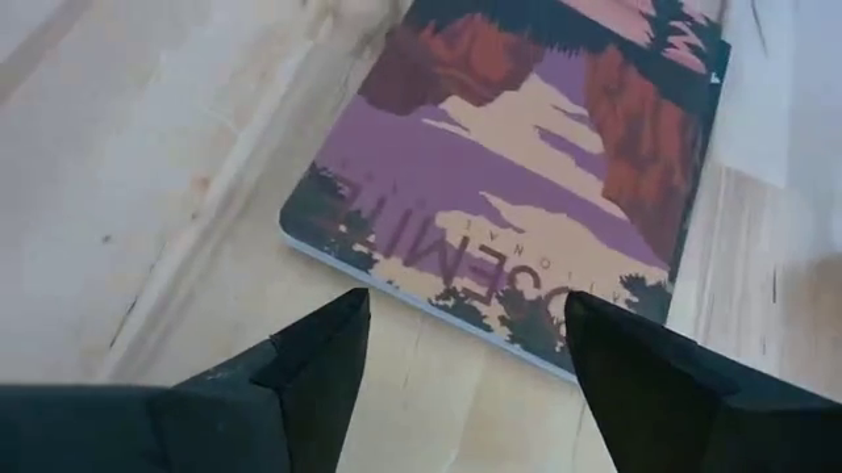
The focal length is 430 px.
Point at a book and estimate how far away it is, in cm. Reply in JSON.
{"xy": [495, 191], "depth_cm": 18.2}
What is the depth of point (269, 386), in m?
0.063
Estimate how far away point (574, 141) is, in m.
0.198
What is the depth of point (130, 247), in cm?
16.3
